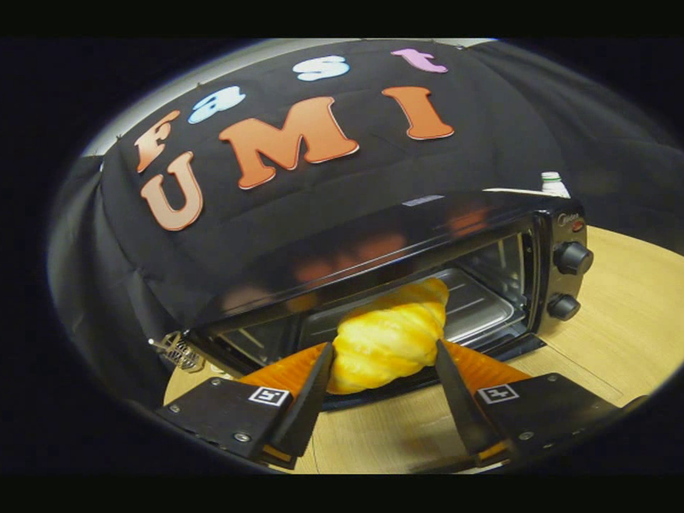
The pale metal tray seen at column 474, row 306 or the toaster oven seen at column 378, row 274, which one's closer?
the toaster oven
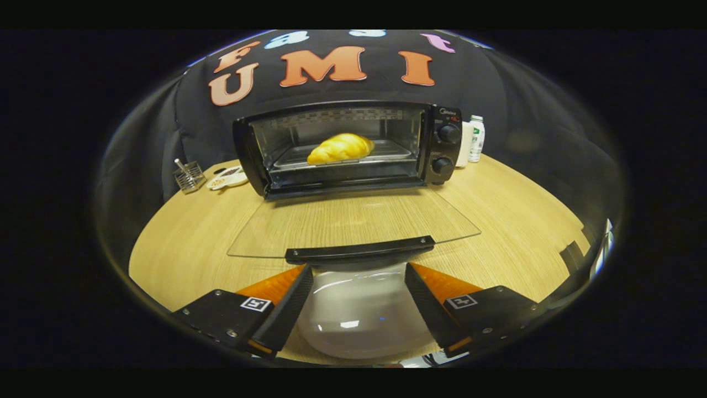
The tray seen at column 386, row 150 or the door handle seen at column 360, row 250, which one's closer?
the door handle
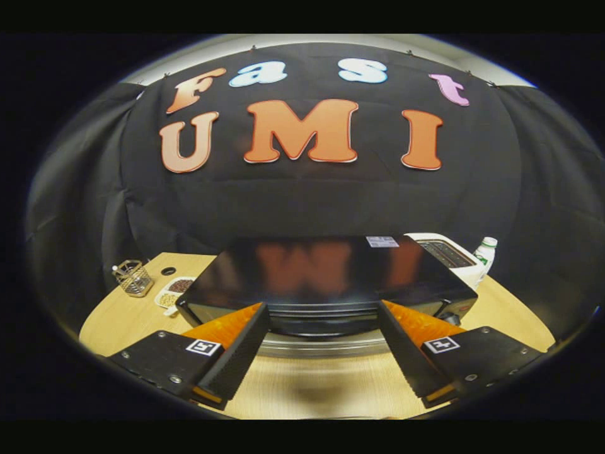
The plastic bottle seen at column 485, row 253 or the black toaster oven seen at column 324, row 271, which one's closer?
the black toaster oven
